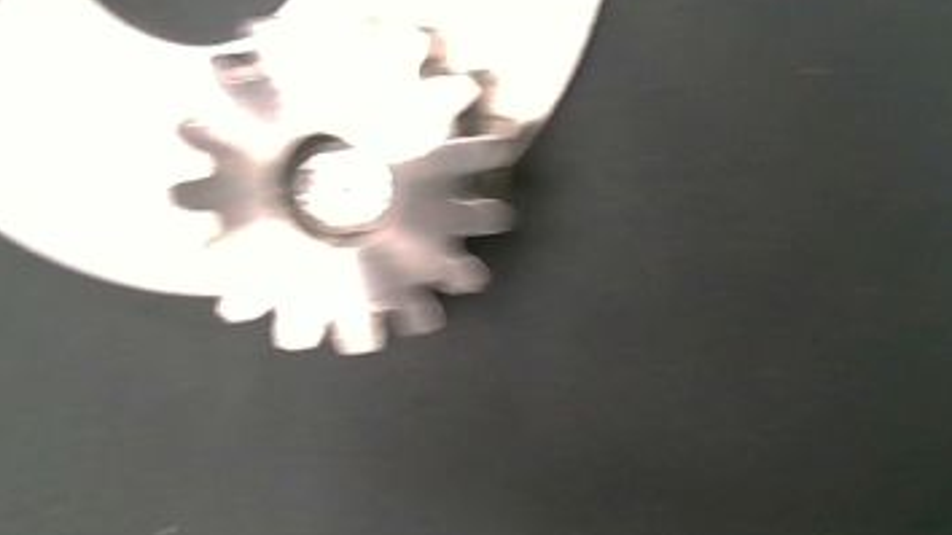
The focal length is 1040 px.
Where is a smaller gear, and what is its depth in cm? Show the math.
Position in the image: (359, 157)
Edges: (209, 176), (501, 200)
Apparent size = √((501 - 209)² + (200 - 176)²) = 293 px
Physical size ≈ 4.3 cm
Depth = focal length · physical size / apparent size = 1040 · 4.3 / 293 = 15.3 cm
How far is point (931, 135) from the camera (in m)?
0.179
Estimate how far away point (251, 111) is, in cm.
14.9
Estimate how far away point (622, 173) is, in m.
0.183
